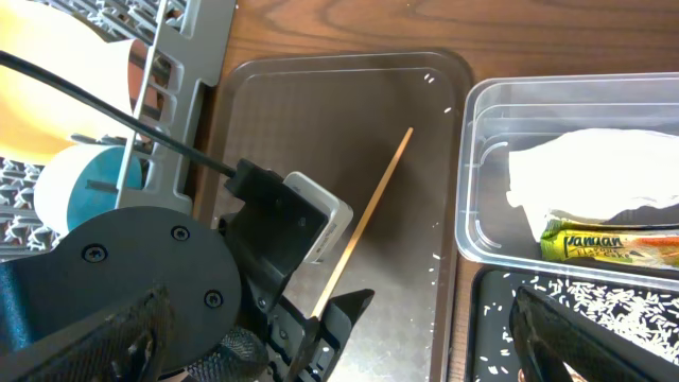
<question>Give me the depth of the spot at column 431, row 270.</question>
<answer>~33.1 cm</answer>
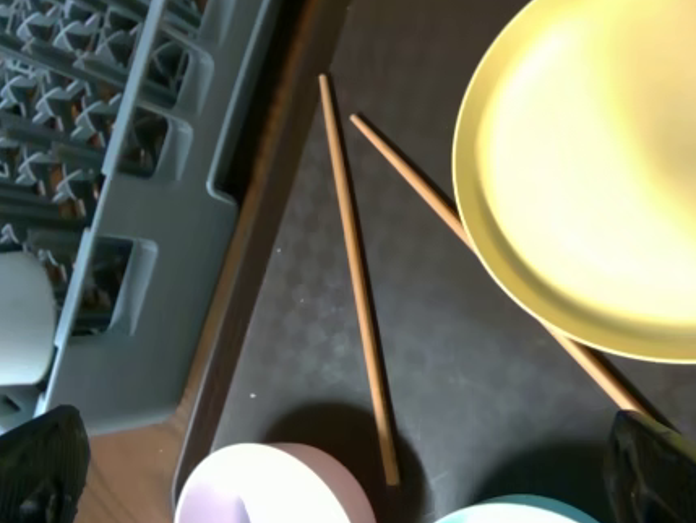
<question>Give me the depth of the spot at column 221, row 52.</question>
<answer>~29.6 cm</answer>
